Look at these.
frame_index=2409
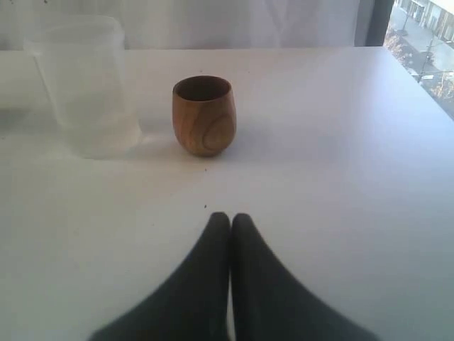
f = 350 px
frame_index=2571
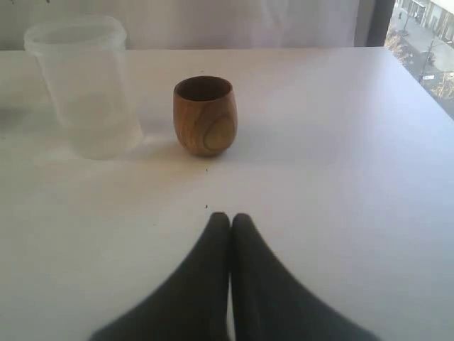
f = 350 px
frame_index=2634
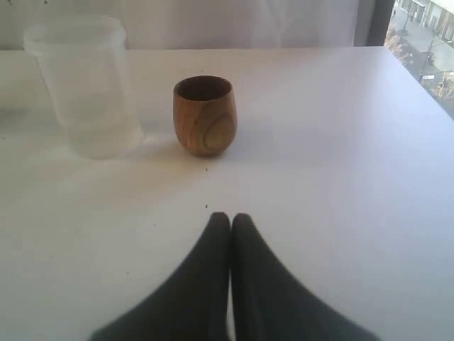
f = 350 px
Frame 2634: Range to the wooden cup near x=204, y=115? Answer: 0.412 m.
